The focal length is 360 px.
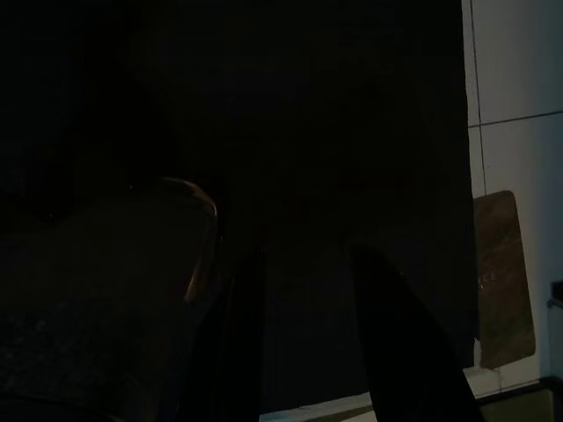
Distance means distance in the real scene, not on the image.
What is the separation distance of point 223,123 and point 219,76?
6.6cm

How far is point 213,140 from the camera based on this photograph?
518mm

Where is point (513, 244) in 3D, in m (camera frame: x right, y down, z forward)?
(0.432, 0.080, 0.653)

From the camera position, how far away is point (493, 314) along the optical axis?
2.181ft

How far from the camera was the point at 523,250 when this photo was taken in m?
0.659

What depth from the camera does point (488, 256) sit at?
2.109ft

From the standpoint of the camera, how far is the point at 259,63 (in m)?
0.502

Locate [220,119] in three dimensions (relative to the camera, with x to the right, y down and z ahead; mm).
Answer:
(-87, -120, 515)

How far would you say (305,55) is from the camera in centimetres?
50.6

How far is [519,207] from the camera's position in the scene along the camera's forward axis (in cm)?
64.3

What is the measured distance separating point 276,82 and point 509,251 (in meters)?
0.526

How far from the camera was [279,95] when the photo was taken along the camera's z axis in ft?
1.687

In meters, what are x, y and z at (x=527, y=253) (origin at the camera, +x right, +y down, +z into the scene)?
(0.464, 0.097, 0.662)

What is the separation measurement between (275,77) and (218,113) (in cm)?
9.7

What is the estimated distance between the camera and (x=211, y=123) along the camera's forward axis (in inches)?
20.27
